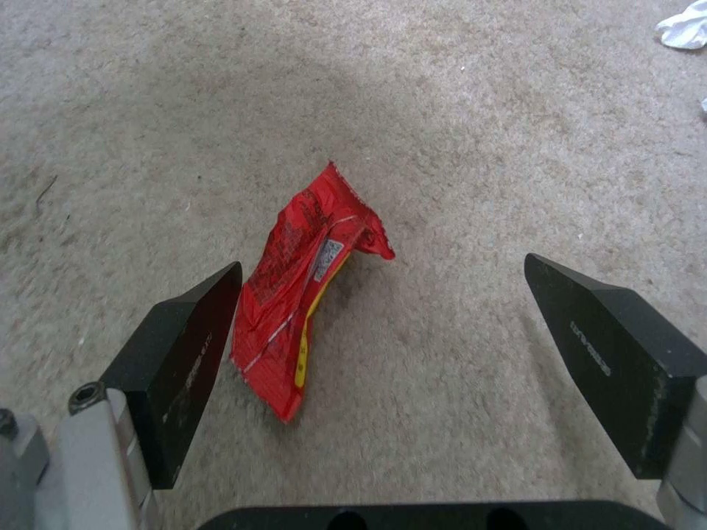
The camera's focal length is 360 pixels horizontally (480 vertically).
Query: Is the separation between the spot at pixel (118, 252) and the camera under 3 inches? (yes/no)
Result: No.
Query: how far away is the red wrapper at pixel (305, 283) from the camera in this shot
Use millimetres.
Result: Around 126 millimetres.
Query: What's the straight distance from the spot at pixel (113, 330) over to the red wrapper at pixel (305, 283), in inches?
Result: Around 2.9 inches.
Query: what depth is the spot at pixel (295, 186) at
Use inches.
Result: Around 6.5 inches.
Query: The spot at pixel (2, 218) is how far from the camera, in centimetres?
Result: Around 14.8 centimetres.
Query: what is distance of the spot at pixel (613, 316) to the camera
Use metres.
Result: Around 0.087 metres.
